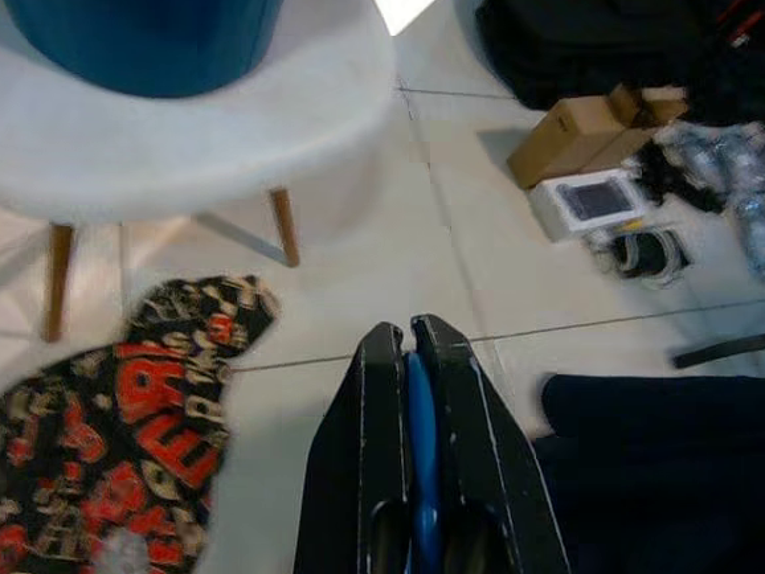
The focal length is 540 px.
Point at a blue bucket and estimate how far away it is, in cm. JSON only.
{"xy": [200, 24], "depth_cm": 40.4}
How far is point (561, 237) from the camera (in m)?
1.067
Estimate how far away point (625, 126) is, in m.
1.006
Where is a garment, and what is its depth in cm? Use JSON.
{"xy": [115, 437], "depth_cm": 64.1}
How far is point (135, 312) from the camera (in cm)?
73.0
